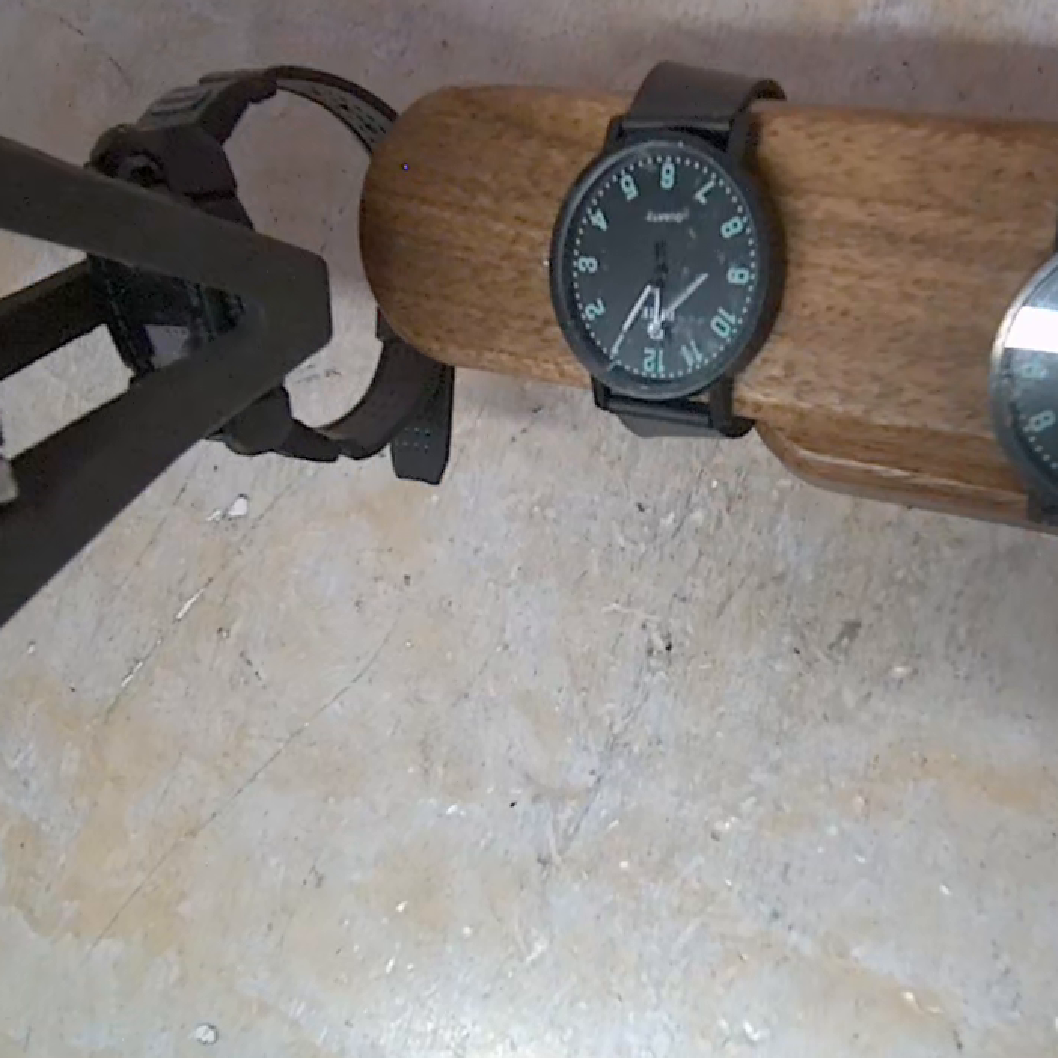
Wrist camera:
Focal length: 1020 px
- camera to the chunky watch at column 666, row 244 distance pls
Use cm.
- 17.0 cm
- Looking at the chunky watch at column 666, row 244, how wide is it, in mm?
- 40 mm
